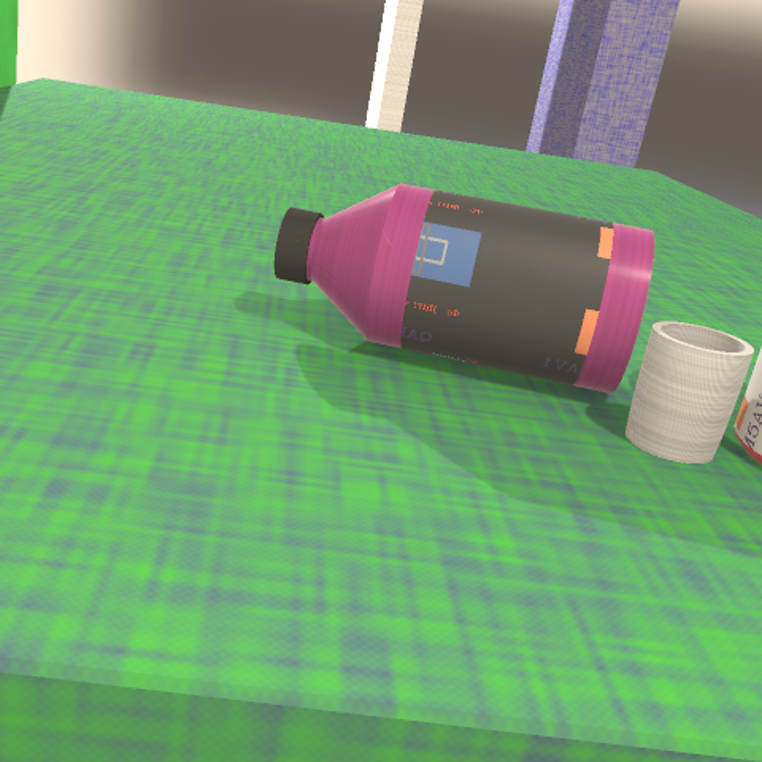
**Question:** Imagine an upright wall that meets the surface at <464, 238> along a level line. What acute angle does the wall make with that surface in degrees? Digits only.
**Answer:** 40

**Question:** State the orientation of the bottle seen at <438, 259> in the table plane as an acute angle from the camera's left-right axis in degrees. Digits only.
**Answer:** 9

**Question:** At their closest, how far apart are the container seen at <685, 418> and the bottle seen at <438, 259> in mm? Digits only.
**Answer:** 7

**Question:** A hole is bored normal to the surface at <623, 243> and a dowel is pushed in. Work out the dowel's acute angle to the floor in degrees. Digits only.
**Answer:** 63

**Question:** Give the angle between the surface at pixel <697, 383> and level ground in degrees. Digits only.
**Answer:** 89

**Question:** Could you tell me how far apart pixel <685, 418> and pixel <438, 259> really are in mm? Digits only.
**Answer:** 102

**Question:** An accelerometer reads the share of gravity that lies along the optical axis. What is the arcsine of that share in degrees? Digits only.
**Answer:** 21

